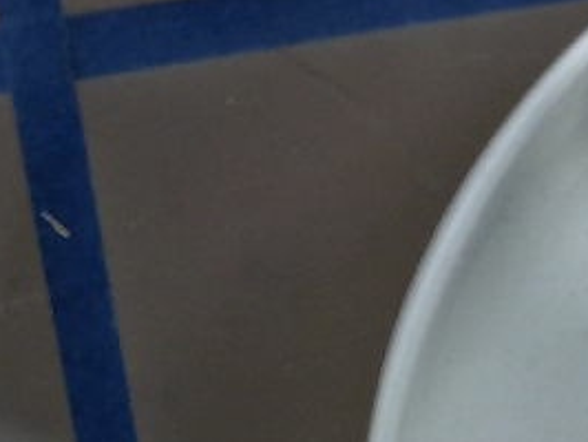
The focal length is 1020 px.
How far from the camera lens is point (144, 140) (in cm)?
17.7

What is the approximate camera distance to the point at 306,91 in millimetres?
183

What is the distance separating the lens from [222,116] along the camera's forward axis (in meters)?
0.18

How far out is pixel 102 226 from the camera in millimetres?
178

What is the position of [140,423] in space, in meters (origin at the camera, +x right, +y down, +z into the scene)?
(-0.028, 0.037, 0.186)

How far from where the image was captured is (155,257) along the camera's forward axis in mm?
181

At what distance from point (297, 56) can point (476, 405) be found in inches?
2.88

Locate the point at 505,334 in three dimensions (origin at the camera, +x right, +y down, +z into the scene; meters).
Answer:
(0.040, 0.021, 0.193)

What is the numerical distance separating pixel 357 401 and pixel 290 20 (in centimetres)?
7.3

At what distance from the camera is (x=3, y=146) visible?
0.17 metres

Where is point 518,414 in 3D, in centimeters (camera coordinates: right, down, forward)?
(4.3, 3.7, 19.6)

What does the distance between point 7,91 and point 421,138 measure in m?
0.07

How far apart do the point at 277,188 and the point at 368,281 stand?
0.99 inches

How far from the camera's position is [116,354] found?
182mm

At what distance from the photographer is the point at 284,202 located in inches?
7.29

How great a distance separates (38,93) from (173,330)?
0.05 meters

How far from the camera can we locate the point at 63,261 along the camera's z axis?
17.8cm

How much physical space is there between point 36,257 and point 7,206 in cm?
1.0
